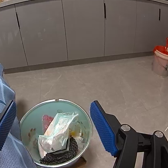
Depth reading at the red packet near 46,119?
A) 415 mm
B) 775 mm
A
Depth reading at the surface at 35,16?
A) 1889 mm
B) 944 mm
B
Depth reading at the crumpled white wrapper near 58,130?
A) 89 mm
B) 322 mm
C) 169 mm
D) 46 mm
B
